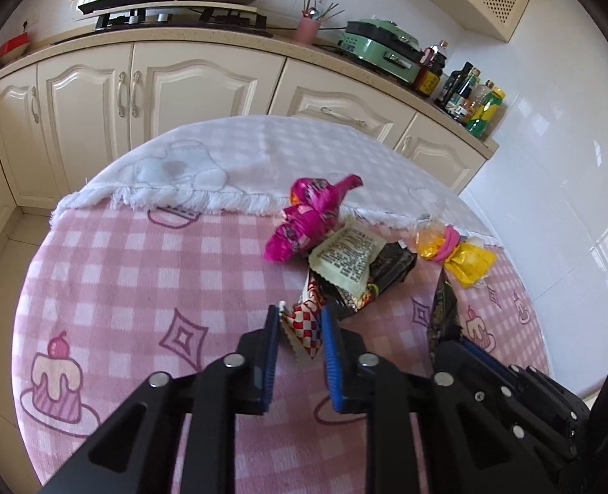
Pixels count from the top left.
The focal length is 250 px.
Find the magenta wrapper. Give the pixel, then the depth in millimetres. Don't guess: give "NOT_FOUND" if it isn't shown. -> column 309, row 219, 141 mm
Would point column 294, row 311 be more than 200 mm from the camera in this shot? Reply YES or NO. -> NO.
Would you say point column 422, row 197 sits under 700 mm away from the camera? Reply YES or NO. -> YES.
How far are point column 131, row 251 and the cabinets seen at column 143, row 94 from each other? Reply in plain English. Don't guess: give "NOT_FOUND" if it isn't shown. -> Looks like 641 mm.
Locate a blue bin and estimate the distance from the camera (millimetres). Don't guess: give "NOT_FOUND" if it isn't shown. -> NOT_FOUND
Point to the red-and-white checked wrapper. Don't guess: give "NOT_FOUND" if it isn't shown. -> column 306, row 331
